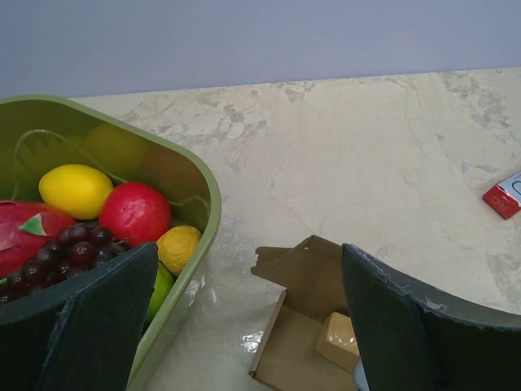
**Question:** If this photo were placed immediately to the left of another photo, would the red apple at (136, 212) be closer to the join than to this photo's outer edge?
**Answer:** no

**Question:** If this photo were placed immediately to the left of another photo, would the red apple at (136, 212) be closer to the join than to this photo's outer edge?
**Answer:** no

